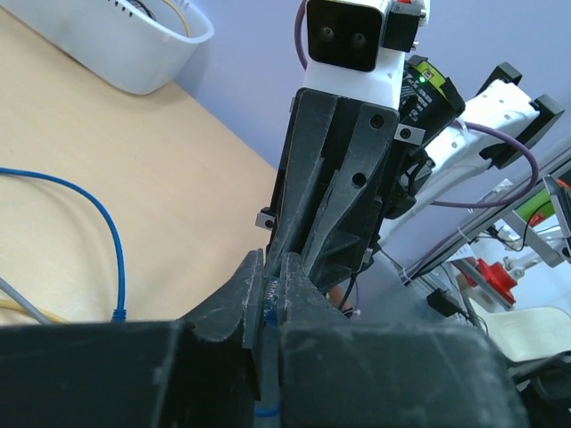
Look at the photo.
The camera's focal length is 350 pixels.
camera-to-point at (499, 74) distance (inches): 16.6
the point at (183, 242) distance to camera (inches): 18.7
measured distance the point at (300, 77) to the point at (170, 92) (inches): 11.0
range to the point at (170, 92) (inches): 28.9
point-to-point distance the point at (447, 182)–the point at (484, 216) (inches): 13.5
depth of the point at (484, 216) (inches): 29.5
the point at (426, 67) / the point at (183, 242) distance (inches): 14.2
